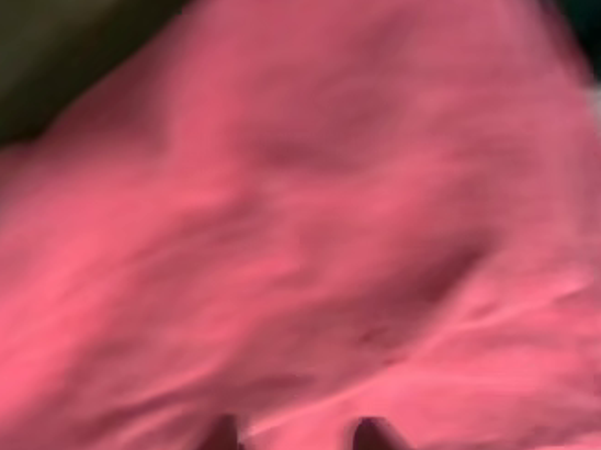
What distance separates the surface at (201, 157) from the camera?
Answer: 6.0 inches.
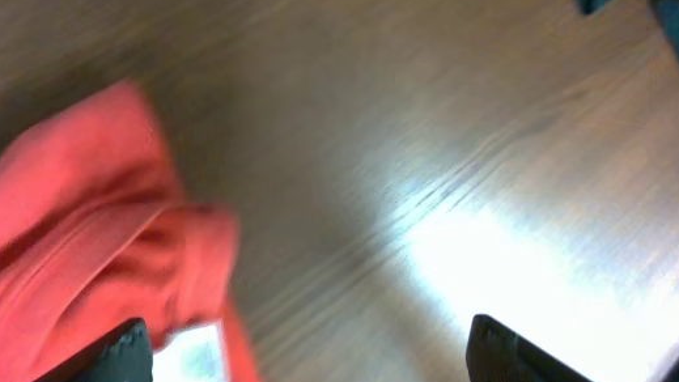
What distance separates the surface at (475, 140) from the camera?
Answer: 12.6 inches.
